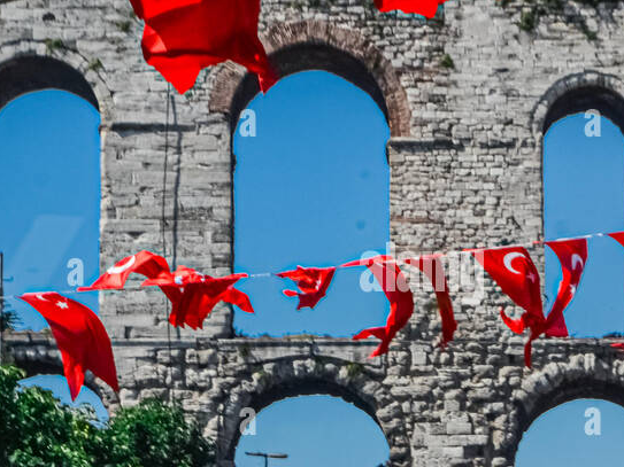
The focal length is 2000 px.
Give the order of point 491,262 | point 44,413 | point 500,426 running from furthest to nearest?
point 500,426
point 44,413
point 491,262

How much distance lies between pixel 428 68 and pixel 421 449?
10.2m

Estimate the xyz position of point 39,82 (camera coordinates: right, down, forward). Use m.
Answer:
(-7.38, -4.11, 55.15)

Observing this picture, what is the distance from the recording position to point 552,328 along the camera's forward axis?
31.0 m

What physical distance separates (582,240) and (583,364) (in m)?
24.5

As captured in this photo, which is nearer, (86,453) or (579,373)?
(86,453)

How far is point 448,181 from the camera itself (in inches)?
2099

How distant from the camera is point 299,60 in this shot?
2135 inches

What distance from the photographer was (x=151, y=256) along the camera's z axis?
25067mm

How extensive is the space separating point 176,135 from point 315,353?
6.88 meters

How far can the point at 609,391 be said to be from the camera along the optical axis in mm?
54182

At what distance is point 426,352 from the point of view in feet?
175

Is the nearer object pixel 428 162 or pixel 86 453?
pixel 86 453

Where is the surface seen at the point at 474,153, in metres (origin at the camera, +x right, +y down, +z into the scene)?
(4.33, -2.15, 53.44)

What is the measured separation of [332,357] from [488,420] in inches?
177

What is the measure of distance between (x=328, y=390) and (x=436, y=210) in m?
5.77

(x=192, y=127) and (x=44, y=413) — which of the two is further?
(x=192, y=127)

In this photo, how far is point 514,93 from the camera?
176 ft

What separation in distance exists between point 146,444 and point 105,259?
7288 millimetres

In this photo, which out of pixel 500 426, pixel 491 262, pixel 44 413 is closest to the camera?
pixel 491 262

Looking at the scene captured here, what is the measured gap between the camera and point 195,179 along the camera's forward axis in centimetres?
5344

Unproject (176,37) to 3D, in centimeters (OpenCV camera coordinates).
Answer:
(-46, -67, 693)

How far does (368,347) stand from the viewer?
5357cm
